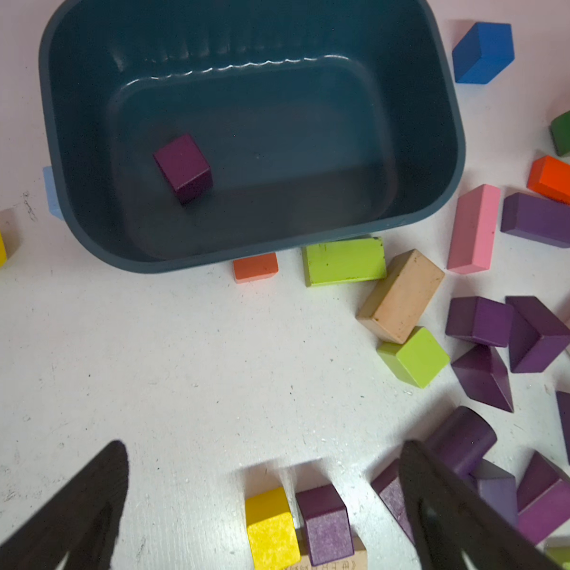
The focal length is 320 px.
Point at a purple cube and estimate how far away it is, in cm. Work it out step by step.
Position in the image: (325, 522)
Opposite edges: (303, 530), (348, 518)
Span in the image = sqrt((348 - 303)^2 + (530 - 518)^2) = 47 px
Physical span ≈ 3.0 cm
Depth = focal length * physical span / span in the image = 320 * 3.0 / 47 = 20.4 cm
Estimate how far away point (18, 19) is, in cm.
24.2
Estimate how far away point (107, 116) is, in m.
0.234
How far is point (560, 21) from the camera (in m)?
0.292
